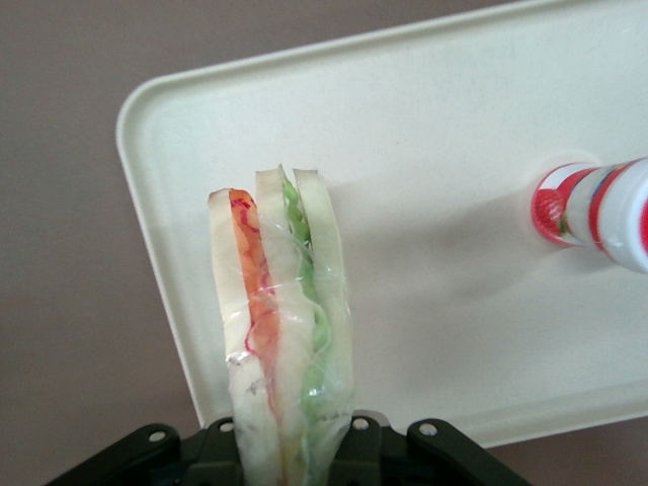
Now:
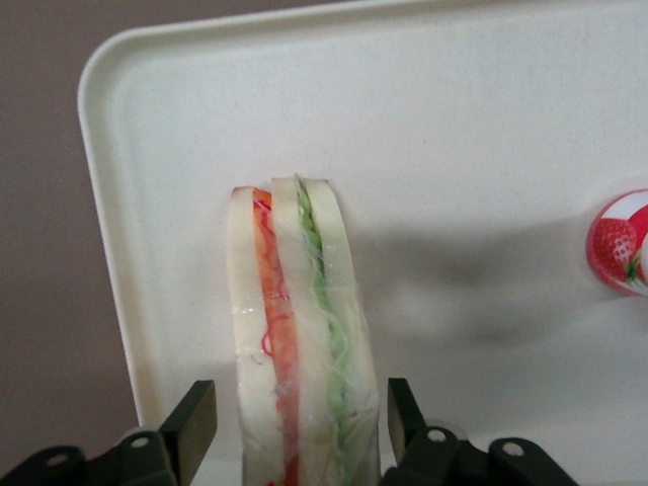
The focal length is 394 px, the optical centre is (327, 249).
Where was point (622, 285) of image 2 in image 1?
[559, 238]
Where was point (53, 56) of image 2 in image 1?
[89, 104]
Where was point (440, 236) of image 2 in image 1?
[418, 217]
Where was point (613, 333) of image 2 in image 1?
[558, 278]
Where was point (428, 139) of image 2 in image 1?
[400, 141]
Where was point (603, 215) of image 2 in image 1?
[540, 187]
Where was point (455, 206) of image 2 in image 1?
[426, 191]
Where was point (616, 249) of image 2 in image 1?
[550, 212]
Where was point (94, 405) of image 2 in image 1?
[150, 387]
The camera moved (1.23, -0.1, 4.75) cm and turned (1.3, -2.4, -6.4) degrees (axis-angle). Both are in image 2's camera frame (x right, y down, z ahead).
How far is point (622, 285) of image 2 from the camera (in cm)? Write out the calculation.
Match in image 1: (559, 238)
Lens distortion: small
Corrected for the turn = (559, 238) rotated by (-1.3, 2.4, 6.4) degrees = (581, 274)
Shift in x = 581 - 622 = -41 px
Pixels from centre = 581 - 327 = 254 px
Depth = (focal length × move right - pixels from centre × move ahead) / shift = (394 × 1.23 - 254 × 4.75) / (-41) = (484.62 - 1206.5) / (-41) = -721.88 / (-41) = 17.6 cm
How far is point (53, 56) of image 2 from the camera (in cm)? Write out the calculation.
Match in image 1: (89, 104)
Lens distortion: small
Corrected for the turn = (89, 104) rotated by (-1.3, 2.4, 6.4) degrees = (129, 93)
Shift in x = 129 - 53 = 76 px
Pixels from centre = 129 - 327 = -198 px
Depth = (focal length × move right - pixels from centre × move ahead) / shift = (394 × 1.23 - (-198) × 4.75) / 76 = (484.62 - (-940.5)) / 76 = 1425.12 / 76 = 18.8 cm
